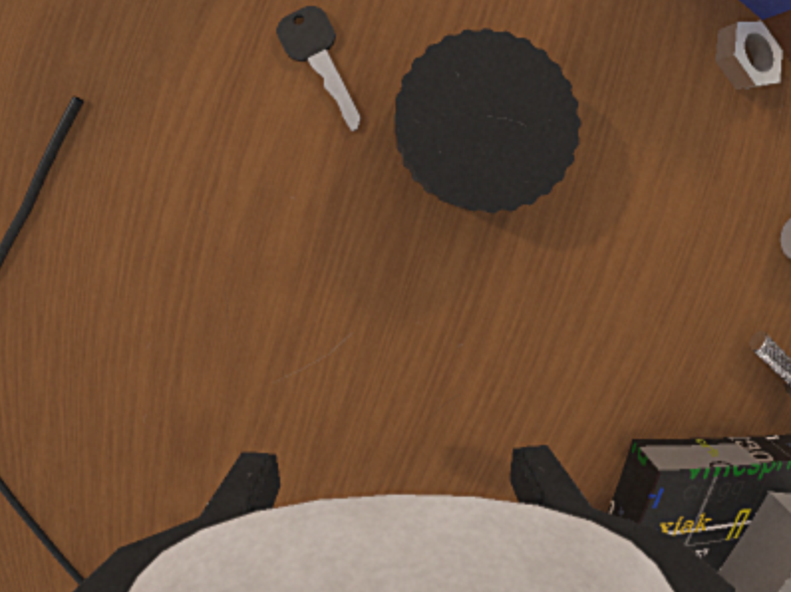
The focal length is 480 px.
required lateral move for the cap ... Right.
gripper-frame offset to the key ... Left: 0.026 meters / up: 0.120 meters / forward: 0.052 meters.
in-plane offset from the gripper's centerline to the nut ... Right: 0.149 meters / up: 0.141 meters.
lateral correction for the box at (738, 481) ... Right.
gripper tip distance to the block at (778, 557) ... 0.179 meters.
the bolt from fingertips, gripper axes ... Right: 0.173 meters / up: 0.007 meters / forward: 0.042 meters.
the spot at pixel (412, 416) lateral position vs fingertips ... Right: 0.007 meters.
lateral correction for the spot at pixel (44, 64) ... Left.
